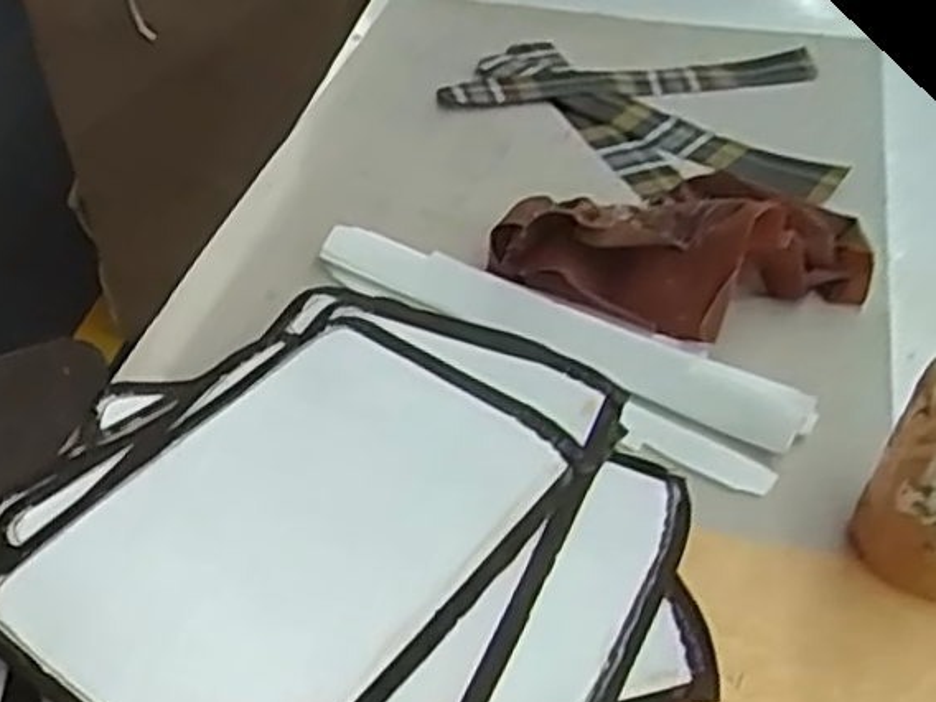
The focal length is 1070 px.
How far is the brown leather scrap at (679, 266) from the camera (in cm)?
54.4
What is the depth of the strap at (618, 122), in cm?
69.8
